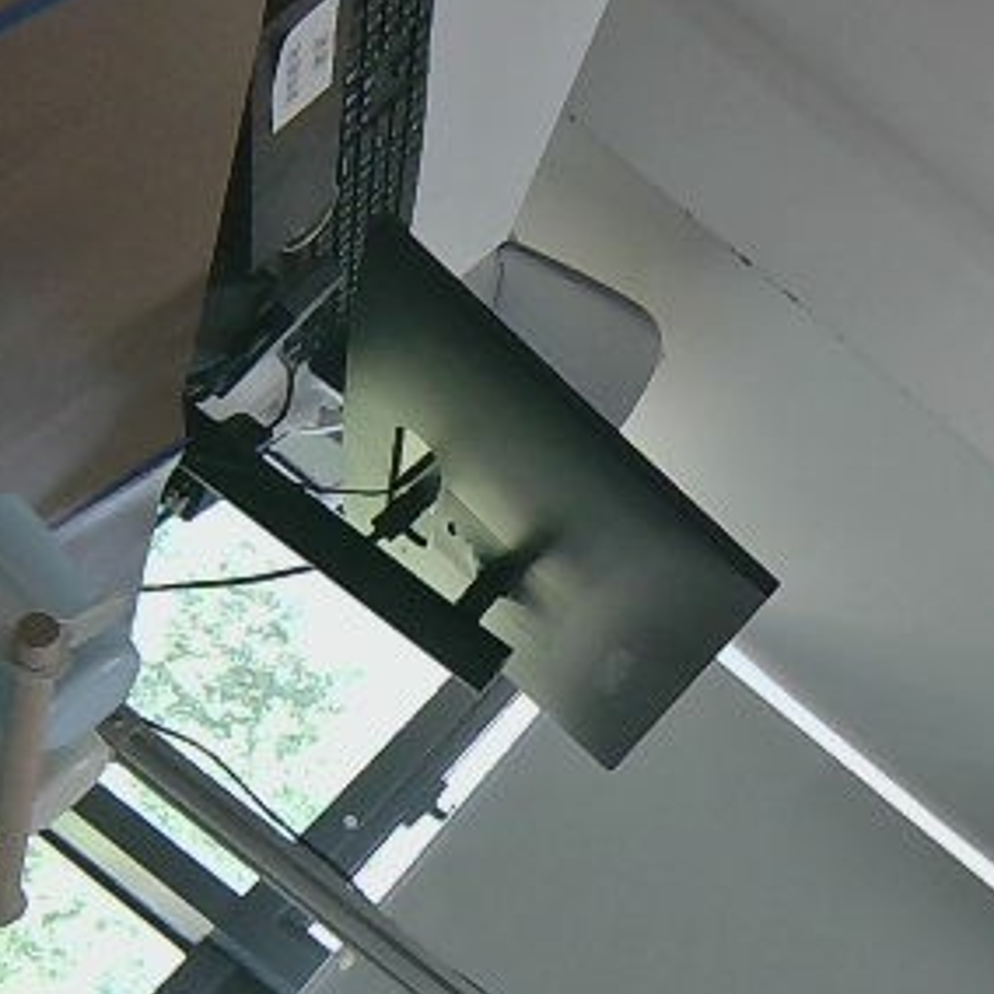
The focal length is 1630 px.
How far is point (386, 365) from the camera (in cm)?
105.2
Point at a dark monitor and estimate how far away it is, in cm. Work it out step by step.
Location: (488, 477)
Edge pixels: (346, 346), (693, 677)
Span in pixels = √((693 − 346)² + (677 − 346)²) = 480 px
Physical span ≈ 31.8 cm
Distance = focal length × physical span ÷ span in pixels = 1630 × 31.8 ÷ 480 = 108.0 cm
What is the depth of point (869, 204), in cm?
242.3
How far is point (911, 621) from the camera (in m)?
2.63
